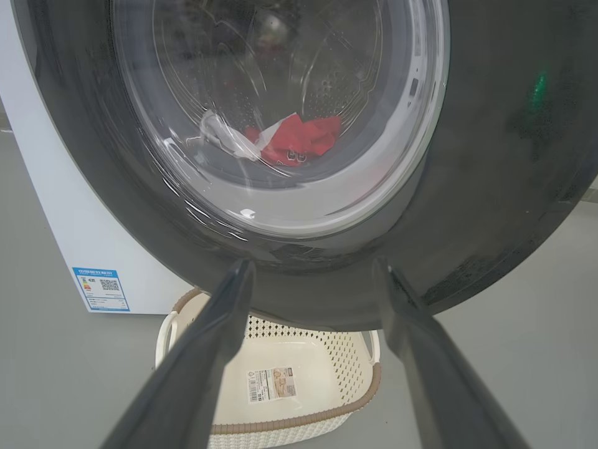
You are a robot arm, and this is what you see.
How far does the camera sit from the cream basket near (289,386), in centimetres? ~51.2 centimetres
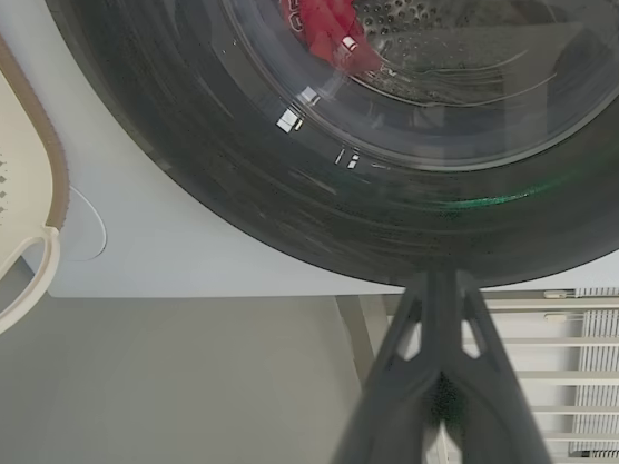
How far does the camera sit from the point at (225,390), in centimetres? ~104.3 centimetres
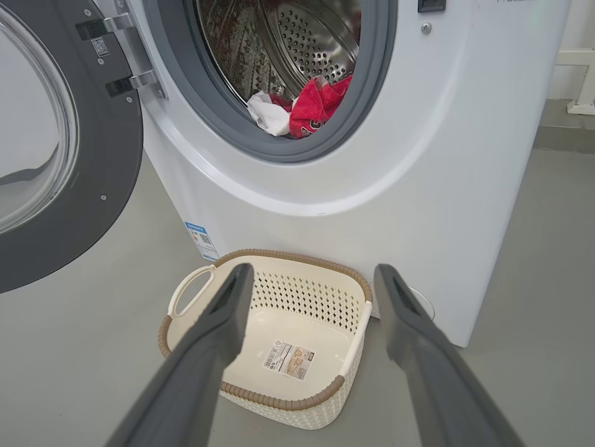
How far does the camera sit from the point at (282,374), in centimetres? ~49.5 centimetres
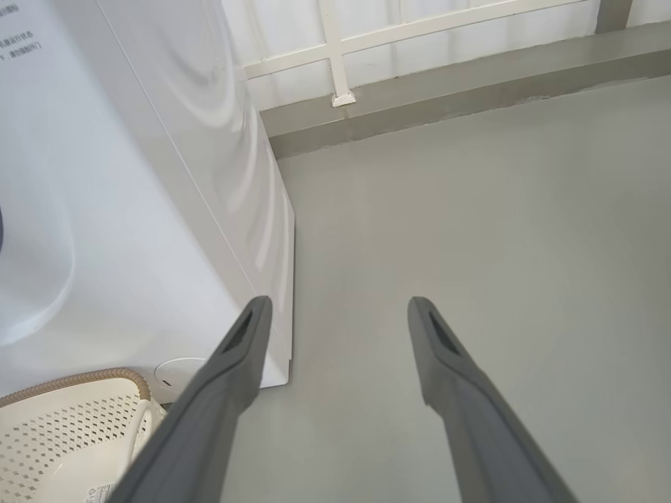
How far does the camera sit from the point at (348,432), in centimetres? ~44.9 centimetres
